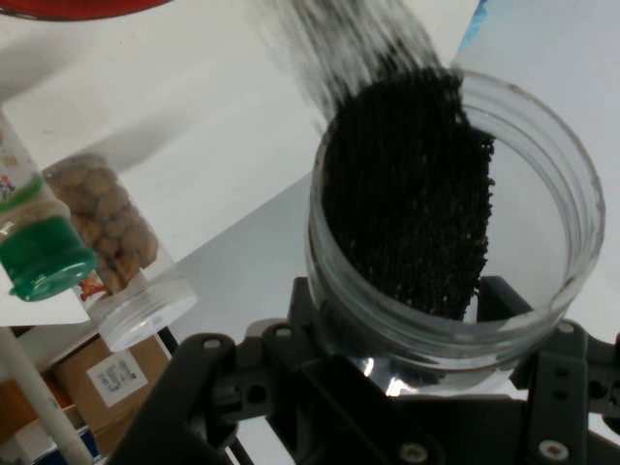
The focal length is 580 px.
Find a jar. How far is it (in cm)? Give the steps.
Position in the image: (137, 293)
Endpoints: (49, 167), (158, 330)
Size in pixels = sqrt((158 - 49)^2 + (330 - 167)^2) = 196 px
True size: about 12.9 cm
Depth = focal length * true size / size in pixels = 580 * 12.9 / 196 = 38.2 cm
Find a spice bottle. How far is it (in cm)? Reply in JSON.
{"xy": [46, 259], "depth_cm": 25.0}
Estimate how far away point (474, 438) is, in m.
0.106
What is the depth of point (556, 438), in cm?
9.8
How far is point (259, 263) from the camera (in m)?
1.136
